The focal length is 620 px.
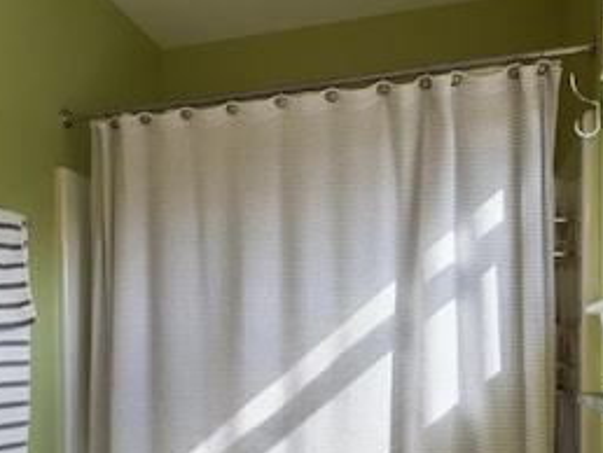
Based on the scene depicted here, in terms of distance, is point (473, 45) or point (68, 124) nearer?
point (68, 124)

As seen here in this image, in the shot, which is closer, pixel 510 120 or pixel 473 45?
pixel 510 120

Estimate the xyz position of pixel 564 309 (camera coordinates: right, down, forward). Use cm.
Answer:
(70, 24, 173)

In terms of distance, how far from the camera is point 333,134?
180cm

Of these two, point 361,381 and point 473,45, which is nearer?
point 361,381

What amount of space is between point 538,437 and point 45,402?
1354 millimetres

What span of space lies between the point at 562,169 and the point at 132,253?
127 centimetres

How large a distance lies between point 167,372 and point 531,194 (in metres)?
1.08

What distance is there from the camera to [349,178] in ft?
5.77

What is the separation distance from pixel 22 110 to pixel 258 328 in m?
0.91

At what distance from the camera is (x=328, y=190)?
177 cm

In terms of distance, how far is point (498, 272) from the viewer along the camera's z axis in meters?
1.62

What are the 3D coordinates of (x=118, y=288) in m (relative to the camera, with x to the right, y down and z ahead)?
(-0.55, 0.19, 1.81)

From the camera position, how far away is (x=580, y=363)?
1579mm

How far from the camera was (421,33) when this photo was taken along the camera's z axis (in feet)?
8.02

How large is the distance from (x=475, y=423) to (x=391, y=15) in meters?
1.55

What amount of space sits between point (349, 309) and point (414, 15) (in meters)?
1.26

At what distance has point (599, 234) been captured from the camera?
1.58 meters

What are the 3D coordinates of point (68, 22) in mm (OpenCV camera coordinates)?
(-741, -614, 2056)

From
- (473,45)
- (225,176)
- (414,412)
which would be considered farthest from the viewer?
(473,45)

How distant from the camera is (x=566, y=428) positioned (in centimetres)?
161

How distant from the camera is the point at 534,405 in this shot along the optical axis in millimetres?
1520

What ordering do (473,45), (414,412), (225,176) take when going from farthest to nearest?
(473,45), (225,176), (414,412)
